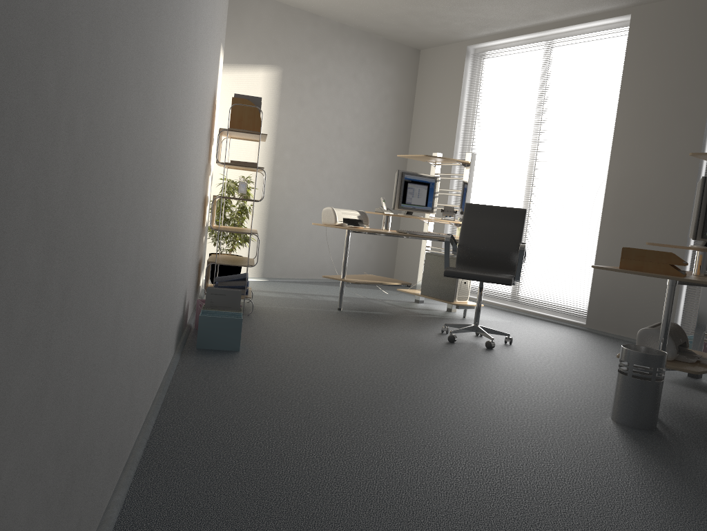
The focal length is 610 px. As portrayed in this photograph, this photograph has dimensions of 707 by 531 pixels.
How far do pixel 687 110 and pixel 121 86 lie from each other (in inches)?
202

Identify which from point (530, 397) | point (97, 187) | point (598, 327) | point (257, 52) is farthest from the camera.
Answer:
point (257, 52)

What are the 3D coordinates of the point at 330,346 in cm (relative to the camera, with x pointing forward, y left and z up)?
(396, 15, -52)

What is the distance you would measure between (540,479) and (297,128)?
17.5 ft

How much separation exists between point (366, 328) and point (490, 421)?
6.47 ft

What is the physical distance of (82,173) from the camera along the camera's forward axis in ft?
3.51

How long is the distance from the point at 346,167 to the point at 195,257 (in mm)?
3440

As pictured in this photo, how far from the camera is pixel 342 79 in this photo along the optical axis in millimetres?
7121

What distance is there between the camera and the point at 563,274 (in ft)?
20.0

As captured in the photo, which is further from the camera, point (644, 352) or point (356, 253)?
point (356, 253)

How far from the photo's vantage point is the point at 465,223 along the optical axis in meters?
4.90

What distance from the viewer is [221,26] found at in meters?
4.74

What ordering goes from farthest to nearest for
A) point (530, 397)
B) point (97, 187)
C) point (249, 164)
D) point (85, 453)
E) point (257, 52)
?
point (257, 52)
point (249, 164)
point (530, 397)
point (85, 453)
point (97, 187)

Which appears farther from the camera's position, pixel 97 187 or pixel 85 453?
pixel 85 453

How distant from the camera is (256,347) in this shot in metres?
3.70

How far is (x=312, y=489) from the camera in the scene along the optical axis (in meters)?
1.92

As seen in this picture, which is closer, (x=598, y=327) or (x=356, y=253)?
(x=598, y=327)

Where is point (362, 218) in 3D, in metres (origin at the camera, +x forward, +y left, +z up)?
(5.60, -0.09, 0.43)

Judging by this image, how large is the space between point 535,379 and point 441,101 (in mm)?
4632

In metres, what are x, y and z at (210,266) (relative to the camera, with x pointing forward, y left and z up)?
(5.06, 1.18, -0.01)

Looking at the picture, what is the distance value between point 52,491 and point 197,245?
11.0 feet

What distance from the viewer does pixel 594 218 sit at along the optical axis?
19.2 ft

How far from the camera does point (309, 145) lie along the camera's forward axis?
6.98 m
